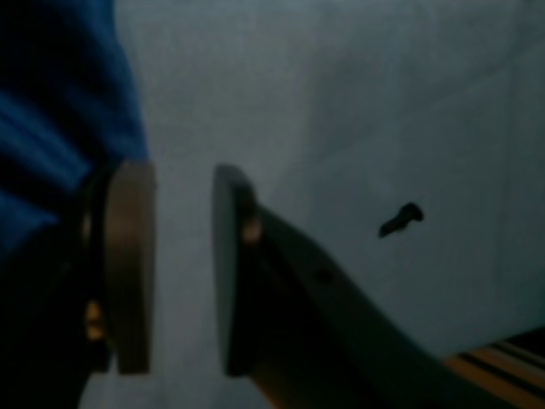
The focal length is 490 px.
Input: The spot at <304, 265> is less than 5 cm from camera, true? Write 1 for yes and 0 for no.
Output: 0
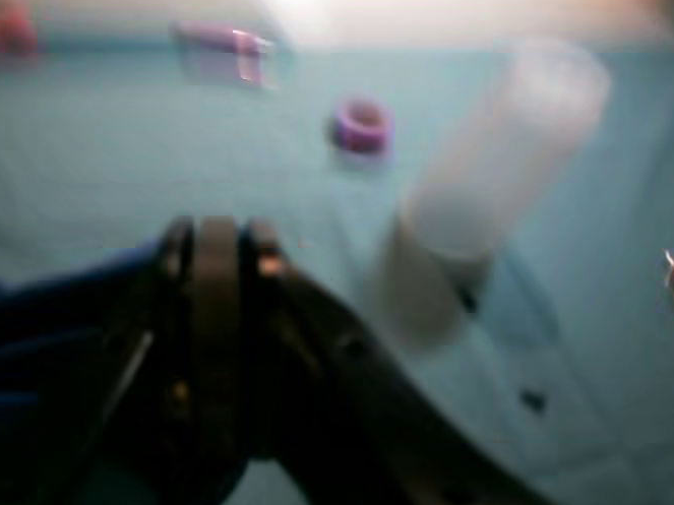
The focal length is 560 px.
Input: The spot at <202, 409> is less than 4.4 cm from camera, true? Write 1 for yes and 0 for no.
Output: 0
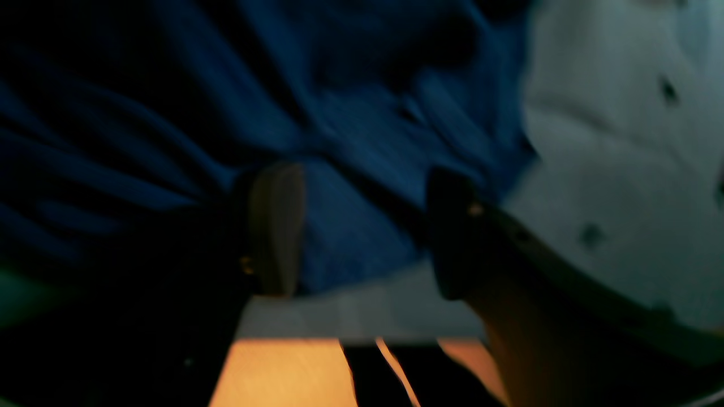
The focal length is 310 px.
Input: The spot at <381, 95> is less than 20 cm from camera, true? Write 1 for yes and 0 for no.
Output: 1
